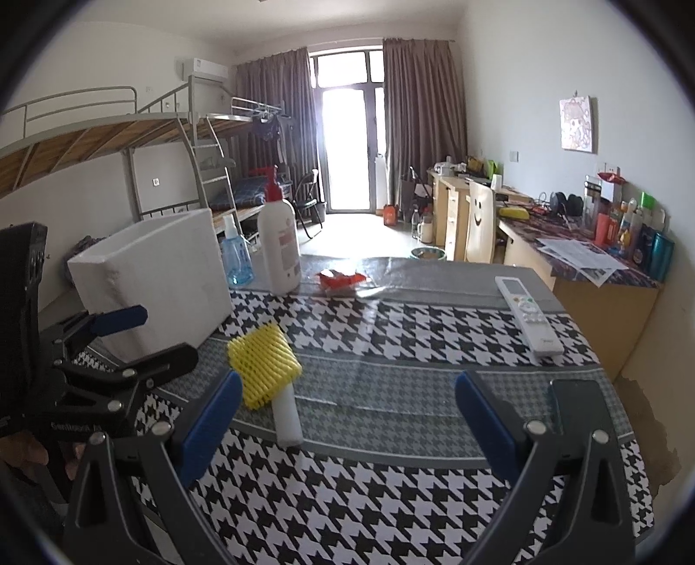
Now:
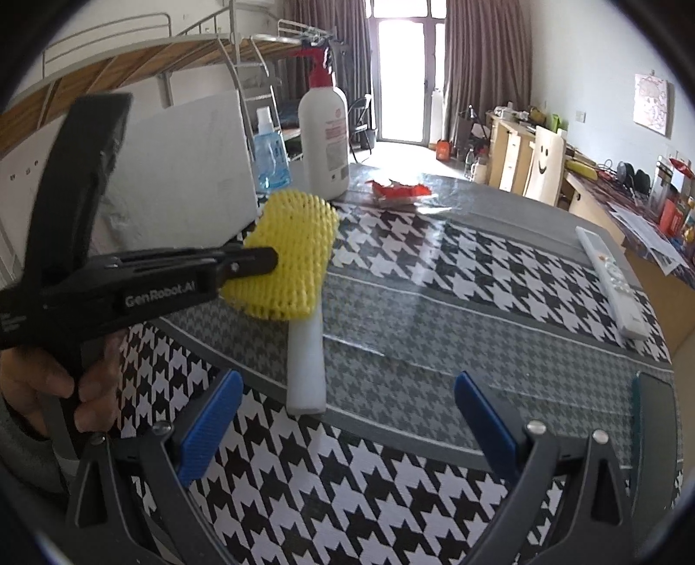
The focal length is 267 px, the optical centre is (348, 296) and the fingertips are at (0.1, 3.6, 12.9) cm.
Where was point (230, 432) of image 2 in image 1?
[240, 464]
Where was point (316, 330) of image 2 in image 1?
[289, 393]
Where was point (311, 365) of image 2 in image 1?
[289, 415]
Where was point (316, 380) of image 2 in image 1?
[294, 423]
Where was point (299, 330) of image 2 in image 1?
[278, 394]
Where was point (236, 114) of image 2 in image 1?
[210, 231]
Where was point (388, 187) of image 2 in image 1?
[332, 279]
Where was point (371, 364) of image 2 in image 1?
[329, 411]
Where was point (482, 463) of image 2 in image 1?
[414, 462]
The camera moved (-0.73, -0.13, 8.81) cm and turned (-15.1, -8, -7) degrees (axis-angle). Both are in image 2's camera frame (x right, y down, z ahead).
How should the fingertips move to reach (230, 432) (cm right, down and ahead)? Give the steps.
Match in image 1: (240, 464)
Lens distortion: too large to triangulate
Depth by eye ~ 12.9 cm
Right of the camera ~ -6.8 cm
Down from the camera ~ 7.9 cm
From the fingertips = (right, down, depth) - fingertips = (-6.8, 7.9, 12.9) - (0.1, 3.6, 12.9) = (-6.9, 4.3, 0.0) cm
Between the fingers? no
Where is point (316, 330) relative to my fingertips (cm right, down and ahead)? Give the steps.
Match in image 1: (289, 393)
Lens distortion: too large to triangulate
Depth by eye ~ 16.8 cm
Right of the camera = (x - centre x) * depth / focal length = (316 - 348) * 16.8 / 267 = -2.0 cm
Down from the camera = (y - centre y) * depth / focal length = (330 - 296) * 16.8 / 267 = 2.1 cm
From the fingertips = (right, down, depth) - fingertips = (-2.0, 2.1, 16.8) - (0.1, 3.6, 12.9) = (-2.1, -1.5, 3.9) cm
Between the fingers? no
